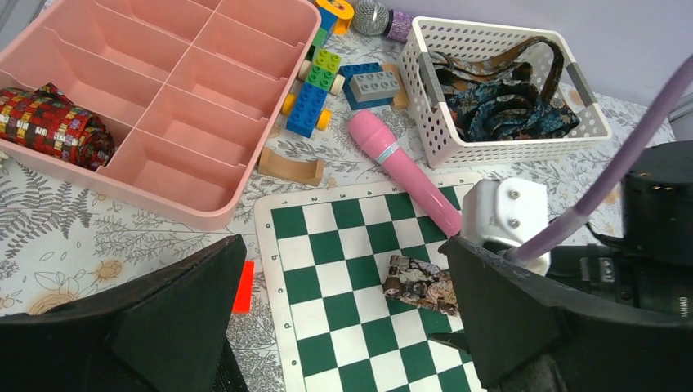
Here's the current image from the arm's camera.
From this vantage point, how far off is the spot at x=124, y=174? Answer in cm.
34.5 cm.
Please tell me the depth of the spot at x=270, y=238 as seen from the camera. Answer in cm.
39.9 cm.
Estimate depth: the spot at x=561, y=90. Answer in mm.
632 mm.
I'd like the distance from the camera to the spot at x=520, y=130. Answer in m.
0.539 m.
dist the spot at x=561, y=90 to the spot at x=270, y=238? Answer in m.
0.581 m.
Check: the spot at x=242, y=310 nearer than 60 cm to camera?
Yep.
